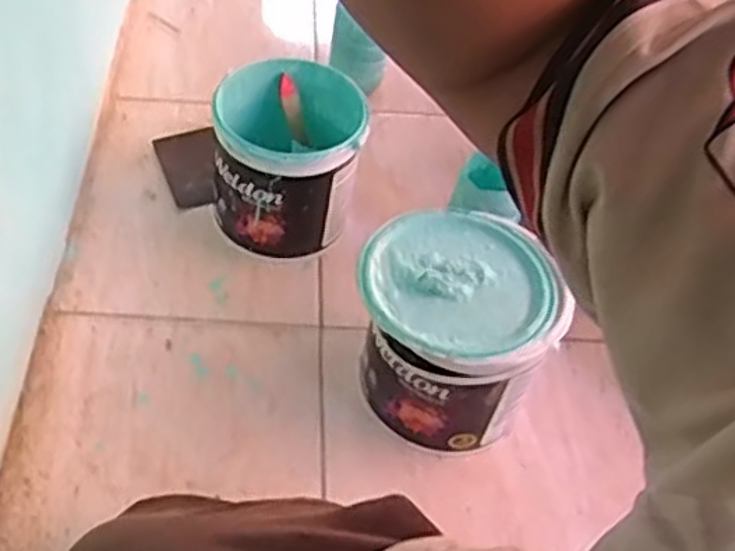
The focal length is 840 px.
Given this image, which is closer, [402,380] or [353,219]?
[402,380]

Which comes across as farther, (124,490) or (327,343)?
(327,343)

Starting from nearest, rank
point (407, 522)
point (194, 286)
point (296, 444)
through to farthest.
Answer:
1. point (407, 522)
2. point (296, 444)
3. point (194, 286)

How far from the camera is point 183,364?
0.891m

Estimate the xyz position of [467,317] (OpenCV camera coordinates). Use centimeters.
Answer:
(8.3, 3.5, 75.3)

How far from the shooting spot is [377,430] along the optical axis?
85.6 cm

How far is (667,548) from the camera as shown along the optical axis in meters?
0.256

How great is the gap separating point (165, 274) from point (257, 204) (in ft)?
0.464

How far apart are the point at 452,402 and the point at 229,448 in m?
0.222

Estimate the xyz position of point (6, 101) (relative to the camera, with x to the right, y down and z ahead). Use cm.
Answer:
(-31.7, -15.3, 69.6)

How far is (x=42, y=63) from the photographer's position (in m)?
0.787

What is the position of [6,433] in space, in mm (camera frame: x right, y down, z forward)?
(-355, 156, 795)

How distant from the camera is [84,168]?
3.410 ft

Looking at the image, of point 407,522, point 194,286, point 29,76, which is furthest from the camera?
point 194,286

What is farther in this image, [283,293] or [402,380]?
[283,293]

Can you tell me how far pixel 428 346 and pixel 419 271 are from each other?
82mm

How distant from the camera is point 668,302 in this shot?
0.811ft

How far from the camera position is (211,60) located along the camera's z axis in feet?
4.153

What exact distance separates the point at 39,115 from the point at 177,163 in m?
0.258

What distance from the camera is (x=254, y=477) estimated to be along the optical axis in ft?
2.682

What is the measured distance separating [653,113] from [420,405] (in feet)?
1.948

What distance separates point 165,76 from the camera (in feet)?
3.981

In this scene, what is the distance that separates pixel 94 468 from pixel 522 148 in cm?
65.7
